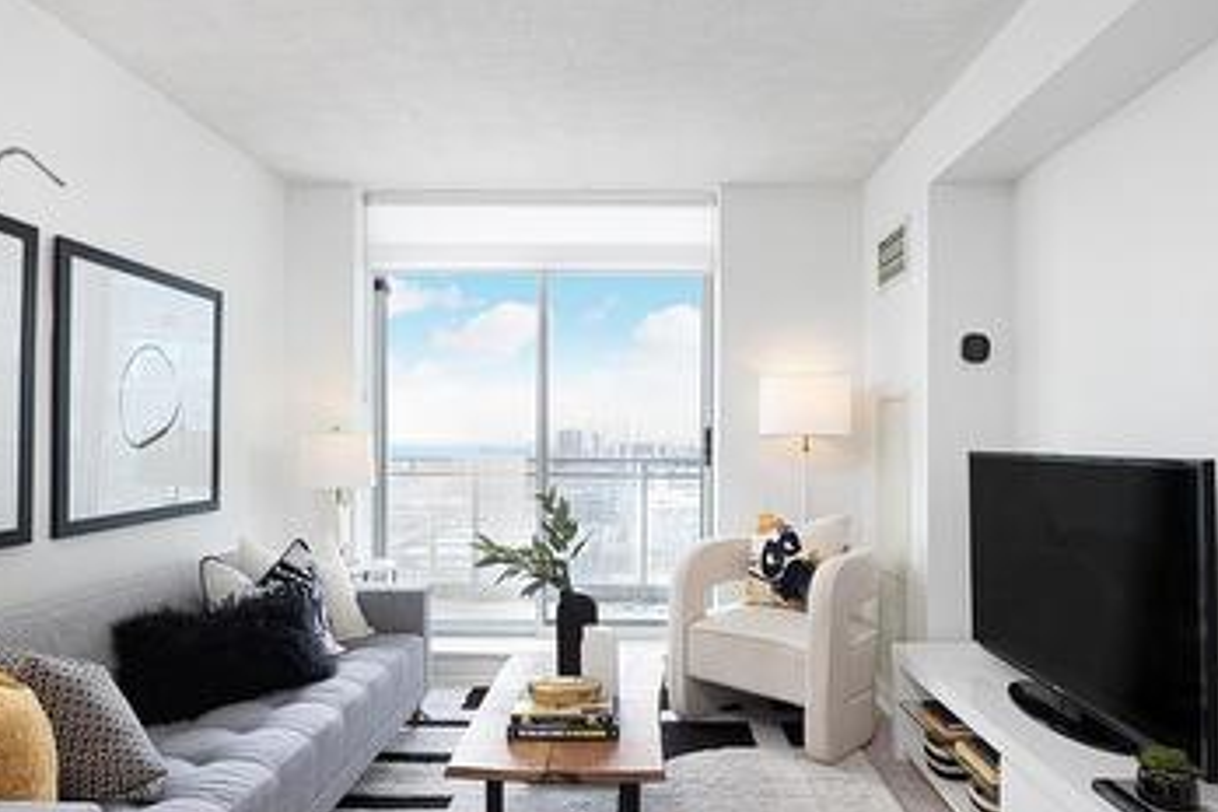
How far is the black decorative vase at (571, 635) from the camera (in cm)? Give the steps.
Opposite edges: (575, 589), (575, 676)
Actual size ~ 27.8 cm
Size in the image = 676 - 589 = 87 px
Focal length ~ 920 px
Depth = focal length * actual size / size in the image = 920 * 27.8 / 87 = 294.0 cm
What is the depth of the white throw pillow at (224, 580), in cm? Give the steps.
Opposite edges: (199, 584), (255, 584)
Actual size ~ 20.6 cm
Size in the image = 255 - 199 = 56 px
Depth = focal length * actual size / size in the image = 920 * 20.6 / 56 = 338.4 cm
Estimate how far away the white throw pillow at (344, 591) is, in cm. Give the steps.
Opposite edges: (324, 552), (356, 642)
Actual size ~ 38.3 cm
Size in the image = sqrt((356 - 324)**2 + (642 - 552)**2) = 96 px
Depth = focal length * actual size / size in the image = 920 * 38.3 / 96 = 367.0 cm
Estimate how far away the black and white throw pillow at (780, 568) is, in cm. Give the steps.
Opposite edges: (797, 531), (773, 596)
Actual size ~ 31.1 cm
Size in the image = sqrt((797 - 773)**2 + (596 - 531)**2) = 69 px
Depth = focal length * actual size / size in the image = 920 * 31.1 / 69 = 414.7 cm
